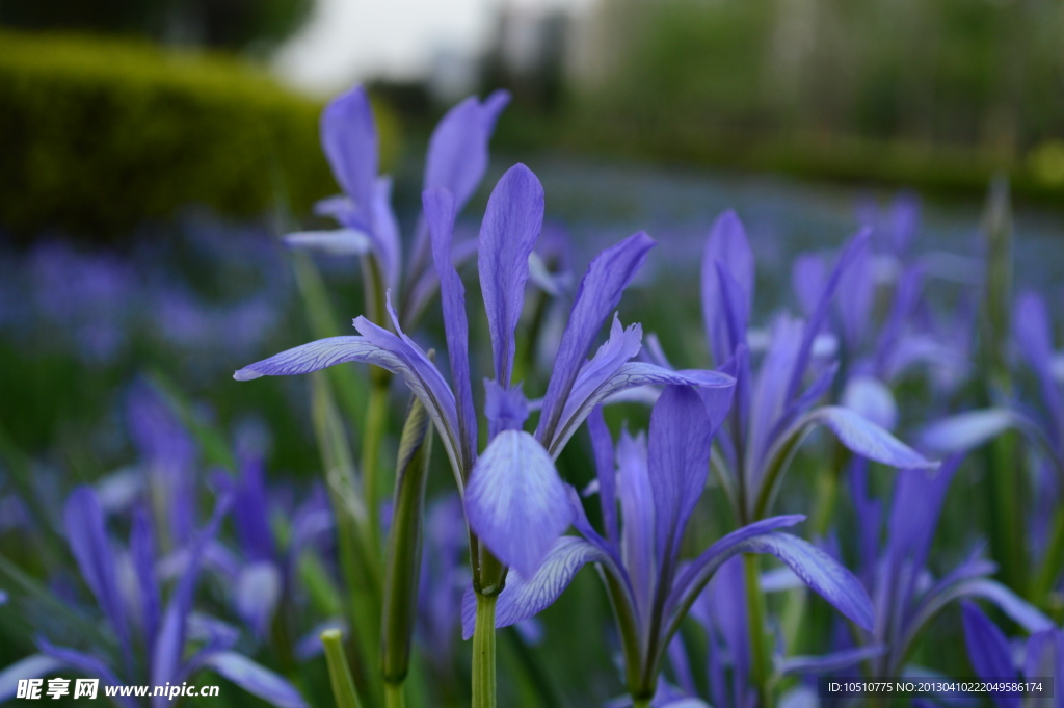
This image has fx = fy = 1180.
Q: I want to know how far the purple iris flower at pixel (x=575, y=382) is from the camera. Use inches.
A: 8.3 inches
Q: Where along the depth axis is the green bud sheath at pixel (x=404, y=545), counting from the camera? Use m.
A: 0.223 meters
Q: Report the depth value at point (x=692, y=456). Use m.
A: 0.217 meters
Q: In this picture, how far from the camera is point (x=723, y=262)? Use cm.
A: 25.8 centimeters
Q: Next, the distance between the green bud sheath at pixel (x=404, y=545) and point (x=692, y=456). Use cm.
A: 5.6 centimeters
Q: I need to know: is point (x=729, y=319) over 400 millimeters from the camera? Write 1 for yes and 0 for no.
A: 0
